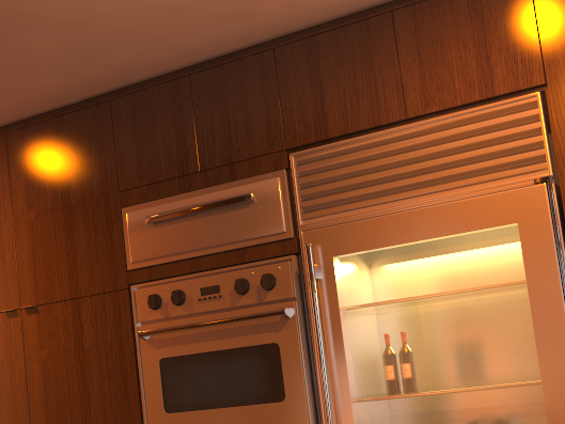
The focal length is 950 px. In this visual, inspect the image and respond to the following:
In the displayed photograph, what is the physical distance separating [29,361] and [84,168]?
2.85 ft

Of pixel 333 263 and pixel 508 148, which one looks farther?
pixel 333 263

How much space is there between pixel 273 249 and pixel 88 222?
90cm

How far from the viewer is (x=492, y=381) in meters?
3.07

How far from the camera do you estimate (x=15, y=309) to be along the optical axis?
4.09 metres

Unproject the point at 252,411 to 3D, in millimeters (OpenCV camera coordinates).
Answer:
(-110, 738, 3463)

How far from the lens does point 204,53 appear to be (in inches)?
146

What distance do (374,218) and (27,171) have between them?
65.8 inches

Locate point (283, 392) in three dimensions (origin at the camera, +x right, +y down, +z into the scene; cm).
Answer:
(0, 66, 341)

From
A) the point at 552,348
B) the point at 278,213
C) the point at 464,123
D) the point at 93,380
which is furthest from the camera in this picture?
the point at 93,380

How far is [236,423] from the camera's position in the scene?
3.49 metres

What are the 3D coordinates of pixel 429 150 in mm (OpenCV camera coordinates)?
(499, -208, 3256)

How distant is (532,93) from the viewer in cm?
311

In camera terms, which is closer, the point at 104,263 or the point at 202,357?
the point at 202,357

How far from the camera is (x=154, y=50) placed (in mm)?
3603

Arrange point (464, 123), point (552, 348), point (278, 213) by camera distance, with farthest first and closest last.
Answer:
1. point (278, 213)
2. point (464, 123)
3. point (552, 348)

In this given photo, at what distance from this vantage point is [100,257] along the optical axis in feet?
12.8

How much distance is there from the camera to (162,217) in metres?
3.71

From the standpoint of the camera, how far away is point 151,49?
359 centimetres

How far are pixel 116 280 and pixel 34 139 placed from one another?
78 centimetres

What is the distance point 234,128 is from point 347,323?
0.88 m

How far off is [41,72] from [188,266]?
3.09ft

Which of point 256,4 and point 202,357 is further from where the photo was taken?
point 202,357
